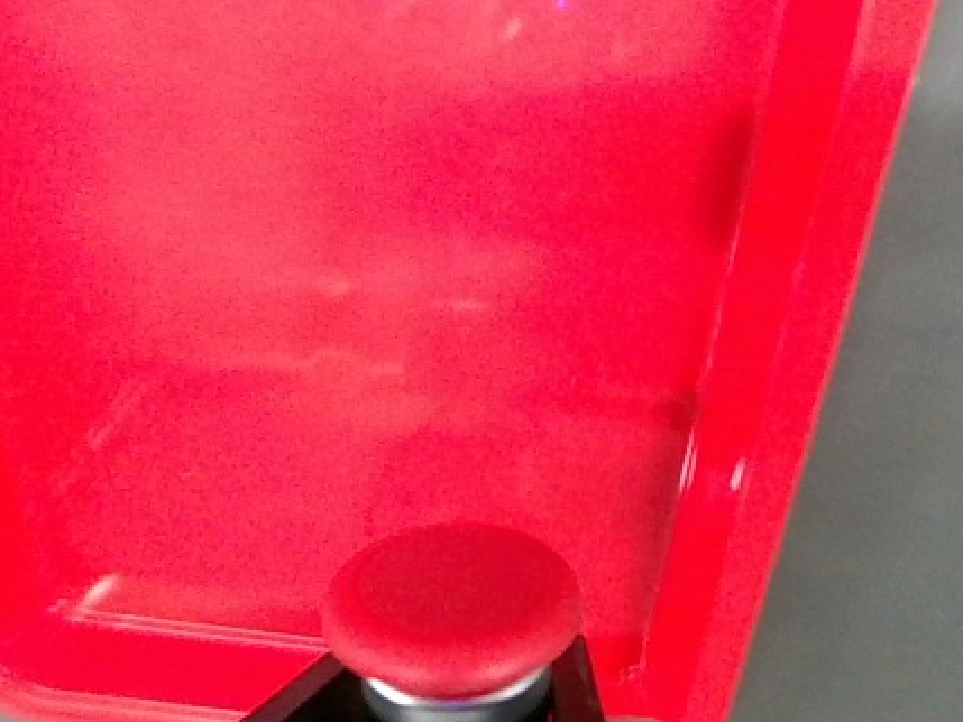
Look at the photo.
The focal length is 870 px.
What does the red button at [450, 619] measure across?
3.9 cm.
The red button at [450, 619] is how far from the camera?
12.7 cm.
